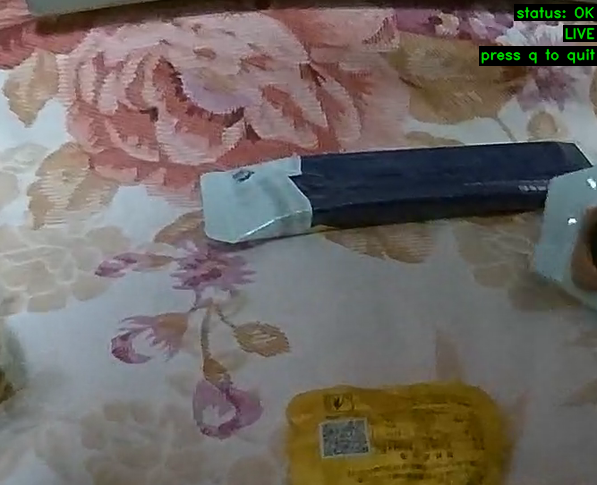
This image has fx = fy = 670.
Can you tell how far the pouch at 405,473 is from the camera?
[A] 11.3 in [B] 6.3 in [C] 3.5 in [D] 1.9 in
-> B
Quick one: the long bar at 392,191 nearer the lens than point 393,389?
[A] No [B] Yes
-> A
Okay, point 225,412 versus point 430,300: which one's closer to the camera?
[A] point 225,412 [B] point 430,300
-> A
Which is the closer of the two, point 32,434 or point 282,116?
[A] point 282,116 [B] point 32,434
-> B
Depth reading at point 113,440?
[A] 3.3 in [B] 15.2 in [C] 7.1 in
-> C
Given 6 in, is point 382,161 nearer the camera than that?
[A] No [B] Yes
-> A
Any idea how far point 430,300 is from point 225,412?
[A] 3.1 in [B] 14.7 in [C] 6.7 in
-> A
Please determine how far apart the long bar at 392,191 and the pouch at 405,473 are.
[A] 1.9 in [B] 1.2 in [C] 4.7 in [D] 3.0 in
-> C
